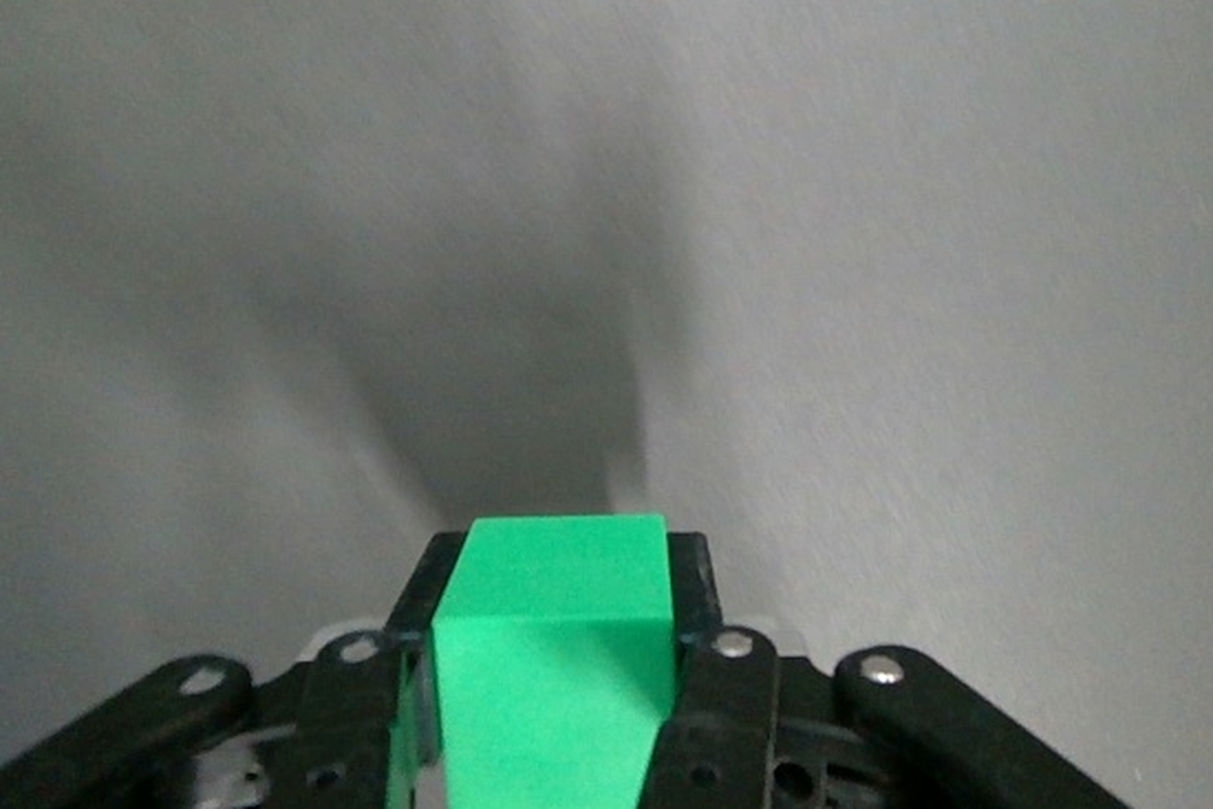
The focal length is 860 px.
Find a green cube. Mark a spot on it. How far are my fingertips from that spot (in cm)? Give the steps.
Where the fingertips would meet: pixel (570, 619), depth ≈ 16.4 cm
Green cube: pixel (556, 644), depth ≈ 11.9 cm
Ahead = object depth - fingertip depth = 11.9 - 16.4 = -4.5 cm
Right of the fingertips ≈ 0.1 cm
Down from the fingertips ≈ -1.4 cm
Distance = √(ahead² + right² + down²) = √((-4.5)² + 0.1² + (-1.4)²) = 4.7 cm
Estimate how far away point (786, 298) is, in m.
0.174
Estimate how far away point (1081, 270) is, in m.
0.174
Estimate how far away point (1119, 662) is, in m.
0.195
